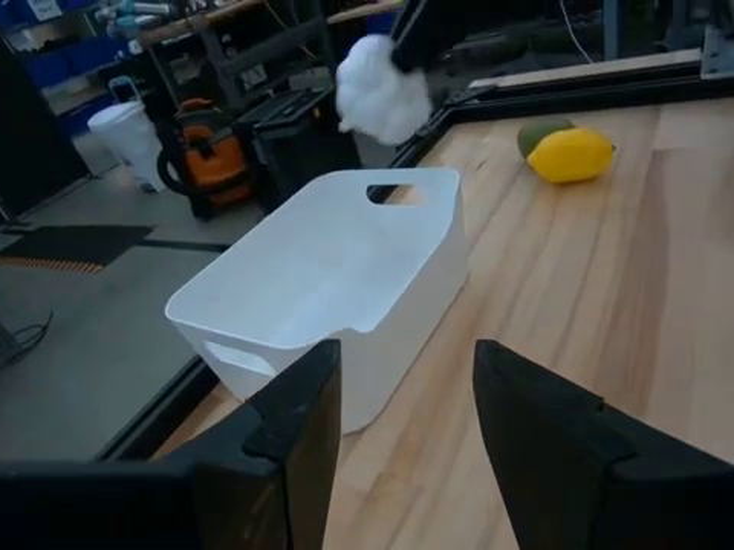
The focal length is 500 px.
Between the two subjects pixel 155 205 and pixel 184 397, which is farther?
pixel 155 205

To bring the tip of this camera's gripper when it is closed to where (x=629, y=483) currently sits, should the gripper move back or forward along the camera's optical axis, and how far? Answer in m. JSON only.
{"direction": "back", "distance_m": 0.055}

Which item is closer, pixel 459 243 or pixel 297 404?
pixel 297 404

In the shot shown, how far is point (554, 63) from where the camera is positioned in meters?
3.14

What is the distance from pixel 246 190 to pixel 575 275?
8.556 feet

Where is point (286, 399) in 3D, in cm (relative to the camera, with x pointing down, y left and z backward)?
(1.9, 1.2, -7.5)

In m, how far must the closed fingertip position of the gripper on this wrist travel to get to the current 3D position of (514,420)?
0.03

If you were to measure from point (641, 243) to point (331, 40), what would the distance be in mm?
3746

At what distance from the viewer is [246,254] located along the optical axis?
36.4cm

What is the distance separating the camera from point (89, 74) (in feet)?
15.14

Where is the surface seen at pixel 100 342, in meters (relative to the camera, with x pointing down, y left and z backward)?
(0.288, 1.127, -2.087)

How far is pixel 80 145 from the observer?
4.39 m

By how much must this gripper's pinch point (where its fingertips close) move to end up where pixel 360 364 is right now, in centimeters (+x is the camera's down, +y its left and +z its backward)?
(2.9, 1.5, -16.1)

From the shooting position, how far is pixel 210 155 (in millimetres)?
2721

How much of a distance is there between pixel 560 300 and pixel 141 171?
3.70 metres

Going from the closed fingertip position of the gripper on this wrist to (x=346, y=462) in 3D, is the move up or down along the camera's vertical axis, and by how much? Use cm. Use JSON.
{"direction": "down", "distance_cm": 8.6}

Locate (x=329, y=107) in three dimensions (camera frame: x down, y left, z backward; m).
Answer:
(-0.810, 0.181, -2.404)

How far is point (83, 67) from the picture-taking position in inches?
179.69

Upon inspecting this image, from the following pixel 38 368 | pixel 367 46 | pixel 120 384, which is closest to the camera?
pixel 367 46

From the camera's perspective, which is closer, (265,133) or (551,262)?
(551,262)

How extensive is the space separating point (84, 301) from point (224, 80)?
1.67 meters

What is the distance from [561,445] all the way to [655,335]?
26.0cm

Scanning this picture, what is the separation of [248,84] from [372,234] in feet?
11.94

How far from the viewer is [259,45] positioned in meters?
3.40

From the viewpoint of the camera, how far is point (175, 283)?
233.4 cm

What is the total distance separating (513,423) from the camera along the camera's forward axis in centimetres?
8.4

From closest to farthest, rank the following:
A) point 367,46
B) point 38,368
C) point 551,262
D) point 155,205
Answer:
point 367,46
point 551,262
point 38,368
point 155,205
